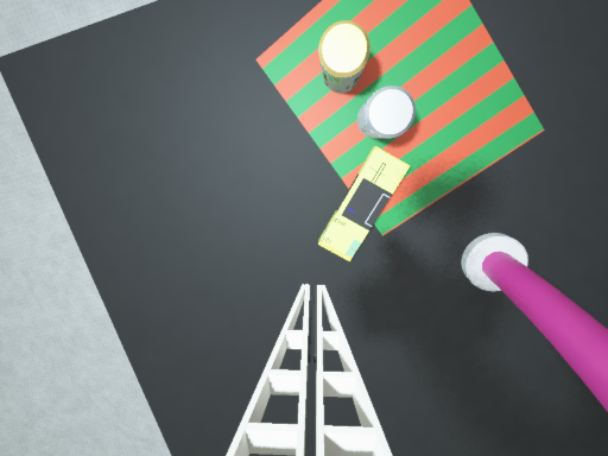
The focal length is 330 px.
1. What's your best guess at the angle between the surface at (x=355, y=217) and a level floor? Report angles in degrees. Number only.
0
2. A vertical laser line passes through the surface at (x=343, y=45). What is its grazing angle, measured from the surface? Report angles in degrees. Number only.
90
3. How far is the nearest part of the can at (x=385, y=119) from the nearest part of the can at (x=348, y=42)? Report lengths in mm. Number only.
27
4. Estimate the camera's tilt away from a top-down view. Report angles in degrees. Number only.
16
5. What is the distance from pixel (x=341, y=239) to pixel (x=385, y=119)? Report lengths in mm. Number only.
203
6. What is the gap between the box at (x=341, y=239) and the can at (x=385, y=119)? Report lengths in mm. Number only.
11
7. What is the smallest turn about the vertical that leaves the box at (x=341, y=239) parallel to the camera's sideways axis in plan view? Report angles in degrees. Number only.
62
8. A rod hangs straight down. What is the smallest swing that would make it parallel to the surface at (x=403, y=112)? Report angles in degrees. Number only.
90
